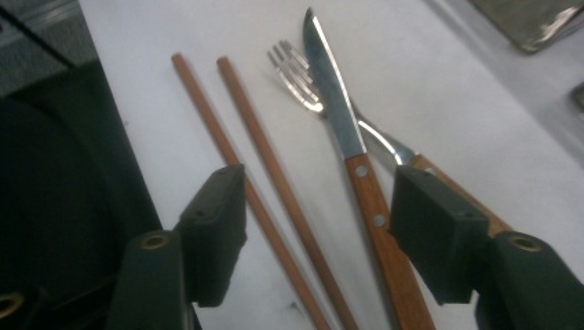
Input: Which has the larger distance to the camera, the spot at (548, 281) or the fork at (303, 73)? Answer in JSON.
Output: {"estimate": "fork at (303, 73)"}
Input: How far do you reckon the spot at (488, 293) is from the fork at (303, 73) (cm)? Answer in JSON.
Output: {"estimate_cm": 15.9}
Input: Which is closer: the spot at (131, 91), the spot at (488, 293)? Answer in JSON.
Output: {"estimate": "spot at (488, 293)"}
Input: Check whether the distance from the camera to the spot at (270, 233) exceeds 20 centimetres. Answer in JSON.
Output: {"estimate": false}
